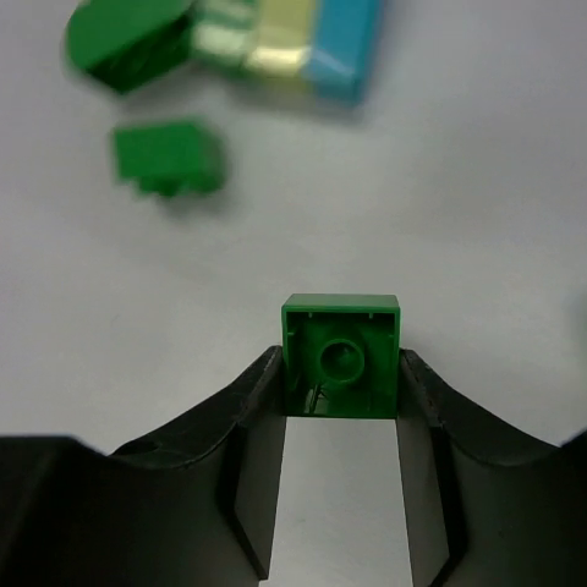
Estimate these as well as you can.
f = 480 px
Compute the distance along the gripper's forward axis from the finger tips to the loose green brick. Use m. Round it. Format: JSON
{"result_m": 0.05}
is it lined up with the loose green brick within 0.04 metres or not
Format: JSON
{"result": false}
